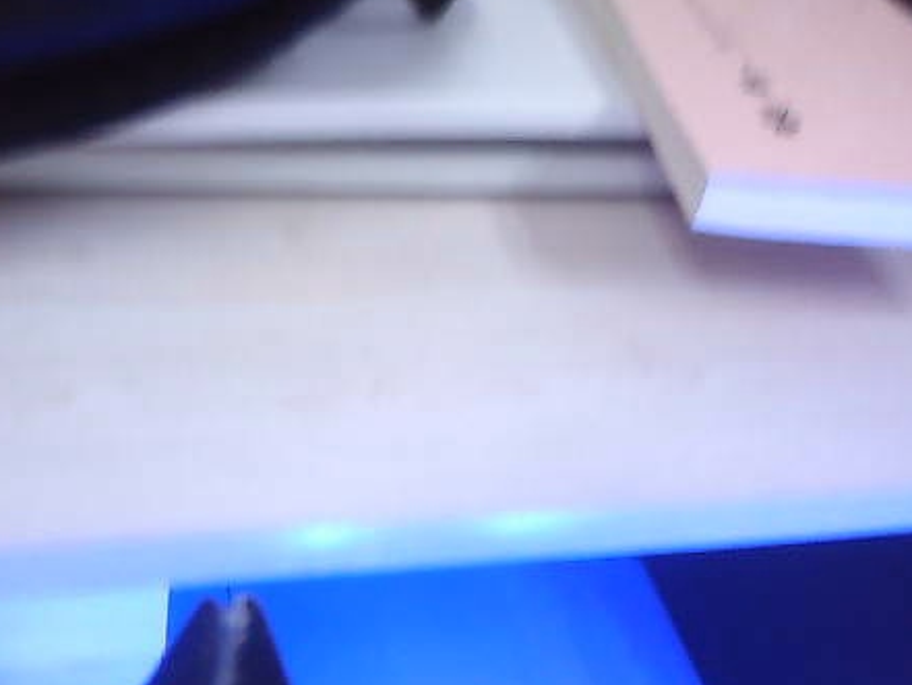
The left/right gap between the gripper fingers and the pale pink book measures 19.7cm to the right.
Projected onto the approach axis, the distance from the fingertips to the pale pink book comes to 29.2cm.
